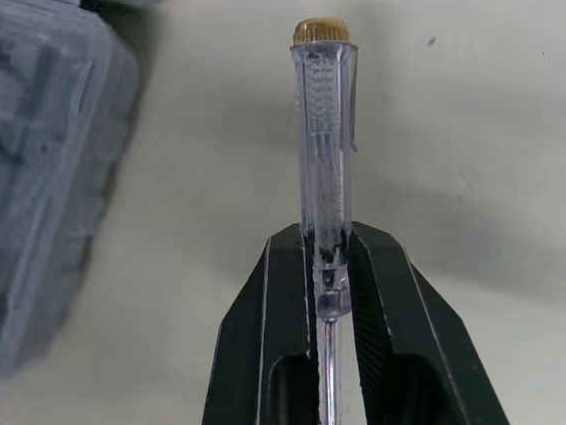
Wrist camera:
How far does the spot at pixel (486, 191) sit from the spot at pixel (311, 57)? Give it in mm. -> approx 69 millimetres
Find the depth of the spot at pixel (45, 242). Give it in mm. -> The depth is 122 millimetres.
Would the spot at pixel (43, 57) be more than 70 millimetres from the camera in this shot? -> yes
Measure the straight-line distance from the spot at pixel (43, 57) to the spot at pixel (323, 138). Give it in mm. -> I get 107 millimetres.
please estimate depth for the spot at pixel (311, 57)
Give it in mm. -> It's roughly 85 millimetres from the lens.
what is the distance from camera to the spot at pixel (80, 0) minus the distance to the spot at pixel (323, 138)
Give it in mm. -> 41 millimetres.
please estimate depth for the spot at pixel (500, 199)
Give it in mm. -> Roughly 116 millimetres.
